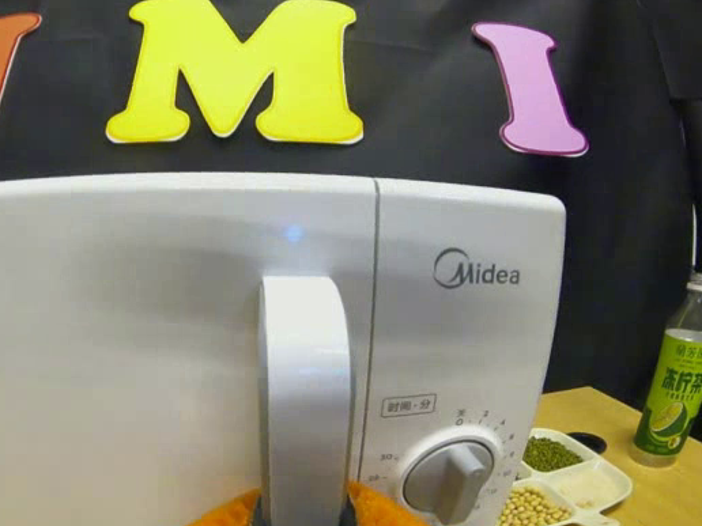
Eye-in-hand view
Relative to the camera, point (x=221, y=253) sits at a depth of 10.9 centimetres.
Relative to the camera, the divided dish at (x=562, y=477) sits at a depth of 28.6 centimetres.
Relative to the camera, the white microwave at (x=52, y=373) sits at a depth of 10.0 centimetres.
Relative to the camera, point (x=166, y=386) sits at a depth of 10.9 centimetres.
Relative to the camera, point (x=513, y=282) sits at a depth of 13.0 centimetres.
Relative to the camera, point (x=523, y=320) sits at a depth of 13.3 centimetres.
